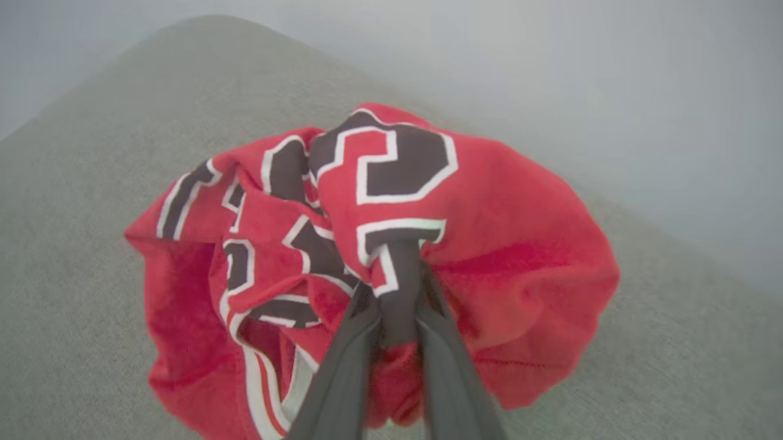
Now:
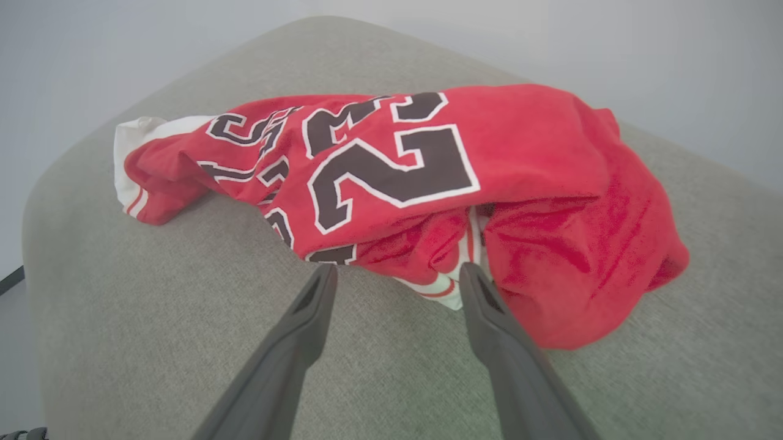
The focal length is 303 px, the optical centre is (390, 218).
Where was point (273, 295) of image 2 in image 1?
hidden
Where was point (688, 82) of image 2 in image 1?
[568, 98]
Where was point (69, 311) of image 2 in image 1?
out of view
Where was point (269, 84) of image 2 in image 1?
[152, 118]
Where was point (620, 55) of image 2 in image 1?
[510, 71]
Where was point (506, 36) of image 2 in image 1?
[408, 44]
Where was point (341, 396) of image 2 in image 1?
out of view
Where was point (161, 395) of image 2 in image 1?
out of view
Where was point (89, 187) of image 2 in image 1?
out of view
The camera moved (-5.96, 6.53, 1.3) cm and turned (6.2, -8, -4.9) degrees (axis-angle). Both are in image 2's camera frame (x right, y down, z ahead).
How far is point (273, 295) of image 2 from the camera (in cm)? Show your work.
In image 1: hidden, so can't triangulate
Depth by eye ≈ 19.4 cm
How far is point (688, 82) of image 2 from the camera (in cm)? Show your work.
In image 1: (568, 98)
Lens distortion: too large to triangulate
Depth by eye ≈ 31.0 cm
